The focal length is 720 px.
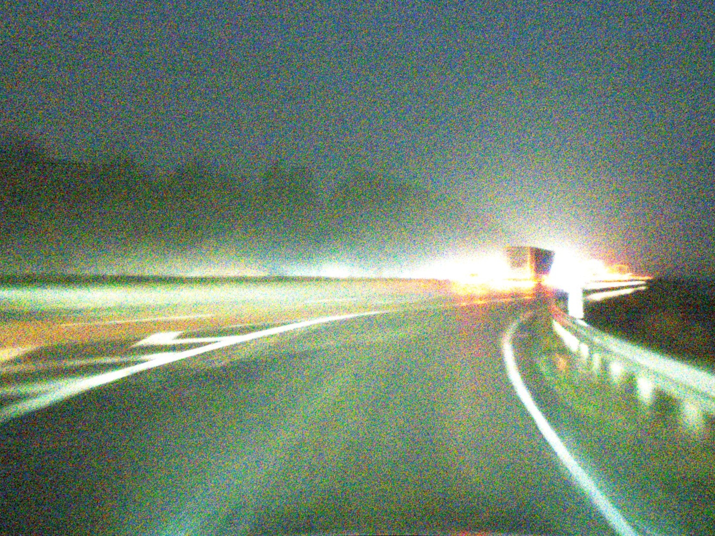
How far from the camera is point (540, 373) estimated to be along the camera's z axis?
11.0 meters

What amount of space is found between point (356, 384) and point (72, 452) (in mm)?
4221

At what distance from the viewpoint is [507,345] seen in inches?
602

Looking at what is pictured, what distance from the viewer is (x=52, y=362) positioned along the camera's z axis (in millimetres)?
10802

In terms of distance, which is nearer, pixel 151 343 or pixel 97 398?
pixel 97 398

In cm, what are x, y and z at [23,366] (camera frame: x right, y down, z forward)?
(-458, 129, 1014)

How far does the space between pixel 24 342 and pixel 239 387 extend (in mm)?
6671

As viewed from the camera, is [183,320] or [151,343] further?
[183,320]

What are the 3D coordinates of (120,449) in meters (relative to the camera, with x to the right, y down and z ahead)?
(-1.89, 1.38, 5.85)

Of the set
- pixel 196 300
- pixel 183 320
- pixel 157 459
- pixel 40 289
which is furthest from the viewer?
pixel 196 300

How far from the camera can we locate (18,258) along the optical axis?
59132 mm

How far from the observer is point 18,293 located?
27.5 metres

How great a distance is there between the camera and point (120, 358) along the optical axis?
1127cm

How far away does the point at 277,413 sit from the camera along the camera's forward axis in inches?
296

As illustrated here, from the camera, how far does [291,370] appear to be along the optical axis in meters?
10.7

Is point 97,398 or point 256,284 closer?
point 97,398

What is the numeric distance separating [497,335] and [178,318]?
32.1 ft

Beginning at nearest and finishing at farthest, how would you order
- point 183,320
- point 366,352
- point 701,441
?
point 701,441 < point 366,352 < point 183,320

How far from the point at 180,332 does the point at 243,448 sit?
10384 mm

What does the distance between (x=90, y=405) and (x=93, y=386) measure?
1208mm

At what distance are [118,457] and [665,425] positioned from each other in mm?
5123

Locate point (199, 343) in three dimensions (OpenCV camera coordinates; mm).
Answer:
(-3134, 1418, 14449)

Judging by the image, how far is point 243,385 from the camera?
919 centimetres
